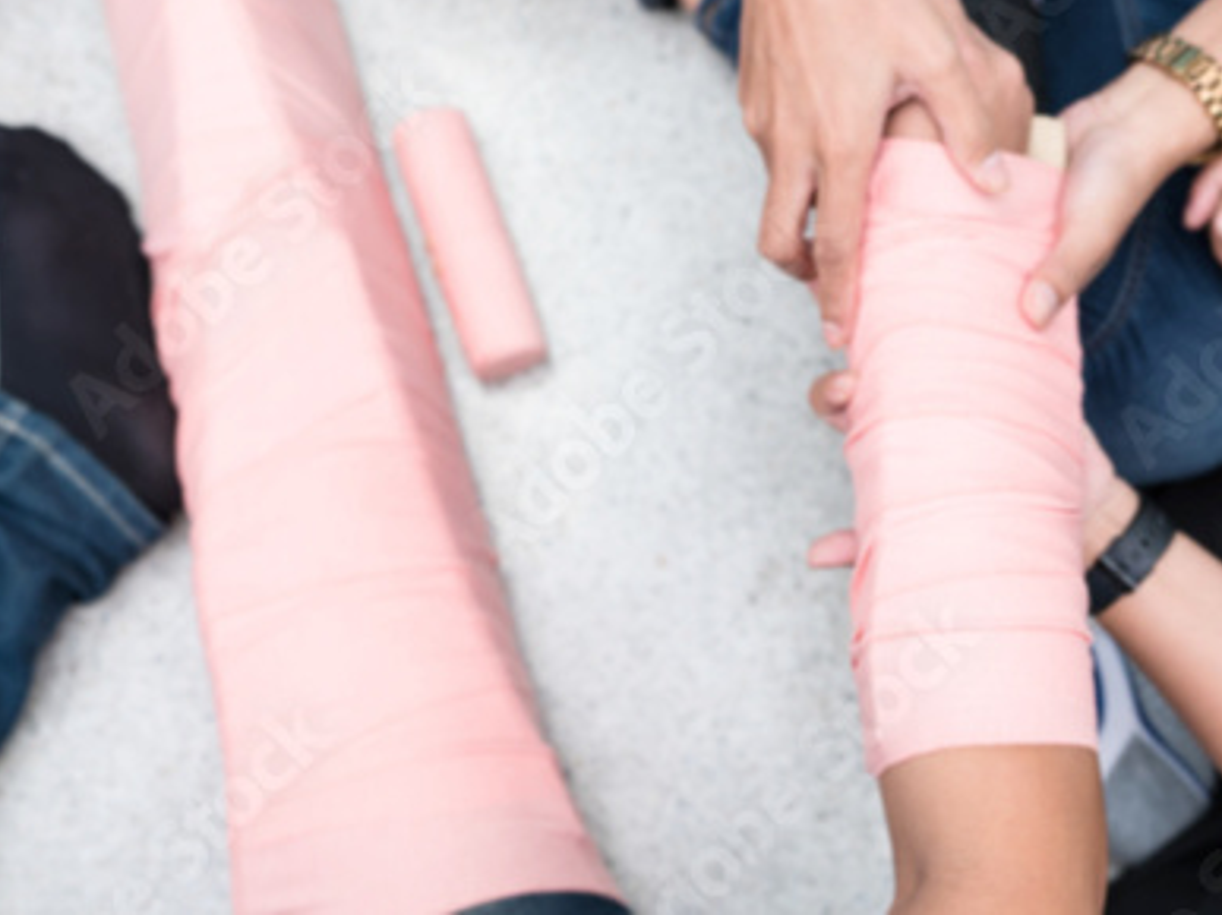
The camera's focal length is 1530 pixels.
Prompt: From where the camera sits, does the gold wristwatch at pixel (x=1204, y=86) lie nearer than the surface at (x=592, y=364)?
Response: Yes

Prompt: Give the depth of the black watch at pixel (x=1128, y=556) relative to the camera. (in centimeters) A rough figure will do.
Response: Approximately 62 cm

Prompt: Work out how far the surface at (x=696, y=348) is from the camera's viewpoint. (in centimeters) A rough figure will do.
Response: Approximately 80 cm

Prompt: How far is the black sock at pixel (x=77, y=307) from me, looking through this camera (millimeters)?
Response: Approximately 756 mm

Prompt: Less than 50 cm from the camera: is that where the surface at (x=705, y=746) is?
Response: No

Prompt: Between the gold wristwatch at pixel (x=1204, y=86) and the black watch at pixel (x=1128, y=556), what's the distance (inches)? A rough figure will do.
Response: Approximately 8 in

